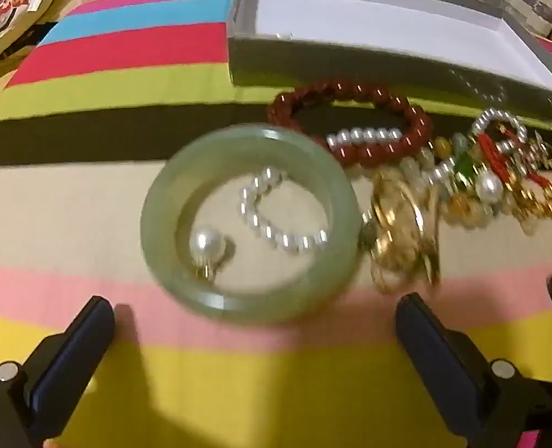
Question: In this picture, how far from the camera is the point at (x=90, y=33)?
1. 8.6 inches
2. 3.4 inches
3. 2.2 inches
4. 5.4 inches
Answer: 1.

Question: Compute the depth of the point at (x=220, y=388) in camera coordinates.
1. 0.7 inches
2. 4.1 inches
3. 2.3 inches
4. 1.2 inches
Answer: 2.

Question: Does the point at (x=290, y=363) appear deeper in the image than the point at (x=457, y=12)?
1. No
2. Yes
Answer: 1.

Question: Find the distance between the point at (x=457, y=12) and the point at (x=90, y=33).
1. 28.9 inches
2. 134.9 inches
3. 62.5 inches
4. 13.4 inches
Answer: 4.

